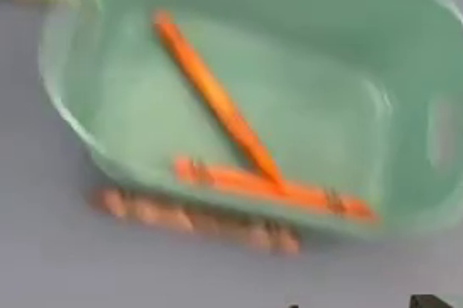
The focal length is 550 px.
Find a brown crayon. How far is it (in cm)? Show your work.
Location: (192, 217)
Endpoints: (90, 197), (299, 242)
Size in the image = √((299 - 90)² + (242 - 197)²) = 214 px
Actual size ≈ 8.8 cm
Depth = focal length · actual size / size in the image = 550 · 8.8 / 214 = 22.6 cm
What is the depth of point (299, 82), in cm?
26.2
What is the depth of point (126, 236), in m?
0.22
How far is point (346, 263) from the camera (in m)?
0.25
